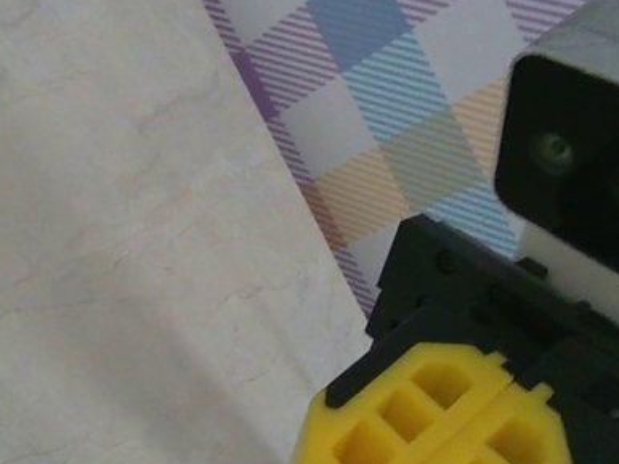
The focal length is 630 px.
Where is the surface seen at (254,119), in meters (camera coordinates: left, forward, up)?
(0.060, 0.676, 0.118)

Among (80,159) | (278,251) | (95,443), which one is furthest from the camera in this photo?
(278,251)

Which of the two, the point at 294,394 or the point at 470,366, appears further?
the point at 294,394

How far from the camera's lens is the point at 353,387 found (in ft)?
0.44

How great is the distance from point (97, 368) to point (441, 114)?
0.47 metres

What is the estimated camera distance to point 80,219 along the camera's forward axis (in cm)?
41.3

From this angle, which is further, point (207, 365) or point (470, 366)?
point (207, 365)

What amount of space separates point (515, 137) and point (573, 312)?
0.04 metres

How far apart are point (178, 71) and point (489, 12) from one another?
31.2 centimetres

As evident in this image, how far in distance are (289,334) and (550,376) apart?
0.44m

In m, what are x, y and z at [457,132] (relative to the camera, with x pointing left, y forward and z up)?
(-0.154, 0.697, 0.104)

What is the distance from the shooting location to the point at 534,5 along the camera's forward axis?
64.4cm

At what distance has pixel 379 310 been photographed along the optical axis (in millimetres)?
186

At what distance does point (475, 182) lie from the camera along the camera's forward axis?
0.70 m

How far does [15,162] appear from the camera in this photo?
38.6 centimetres

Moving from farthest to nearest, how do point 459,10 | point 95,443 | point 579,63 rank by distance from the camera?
1. point 459,10
2. point 95,443
3. point 579,63

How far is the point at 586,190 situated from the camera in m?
0.13

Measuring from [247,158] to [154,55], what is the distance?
0.13 metres

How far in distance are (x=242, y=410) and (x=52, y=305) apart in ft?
0.58

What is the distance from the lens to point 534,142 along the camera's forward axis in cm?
13.5

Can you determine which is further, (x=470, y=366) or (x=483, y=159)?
(x=483, y=159)

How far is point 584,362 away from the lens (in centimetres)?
13.8

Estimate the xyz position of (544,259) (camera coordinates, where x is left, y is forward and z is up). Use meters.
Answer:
(-0.060, 0.170, -0.007)
